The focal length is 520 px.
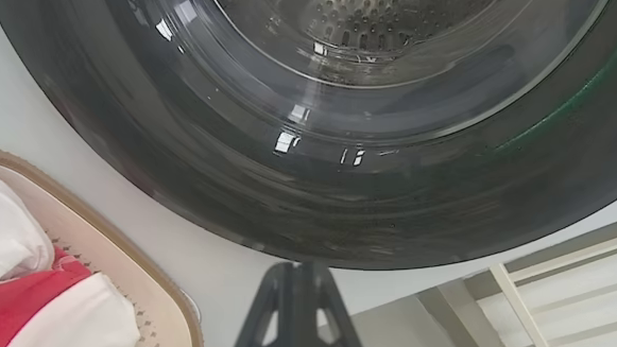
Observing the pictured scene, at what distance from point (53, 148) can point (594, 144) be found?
16.07 inches

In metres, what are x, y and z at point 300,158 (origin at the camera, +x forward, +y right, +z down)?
(0.417, -0.006, -0.011)

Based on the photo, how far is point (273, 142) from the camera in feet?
1.363

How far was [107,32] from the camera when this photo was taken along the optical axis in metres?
0.368

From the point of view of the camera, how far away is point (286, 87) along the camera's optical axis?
40.8 centimetres

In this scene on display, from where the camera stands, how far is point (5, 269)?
35.3 cm

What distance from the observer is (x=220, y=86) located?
0.403 meters

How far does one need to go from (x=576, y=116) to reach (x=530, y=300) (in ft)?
4.483

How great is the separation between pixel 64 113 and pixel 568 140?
0.363 meters

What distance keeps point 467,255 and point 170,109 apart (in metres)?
0.253

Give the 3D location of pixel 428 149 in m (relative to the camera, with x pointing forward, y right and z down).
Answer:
(0.397, 0.091, -0.018)

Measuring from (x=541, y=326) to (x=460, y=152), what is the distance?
142.9cm

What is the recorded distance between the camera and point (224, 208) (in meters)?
0.410

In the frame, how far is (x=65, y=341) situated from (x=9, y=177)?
14.7 centimetres

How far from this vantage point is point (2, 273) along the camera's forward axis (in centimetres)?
35.1

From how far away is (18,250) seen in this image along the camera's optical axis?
359 millimetres

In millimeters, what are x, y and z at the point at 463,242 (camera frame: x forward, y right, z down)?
(397, 120, 54)

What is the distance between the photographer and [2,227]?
1.178 ft
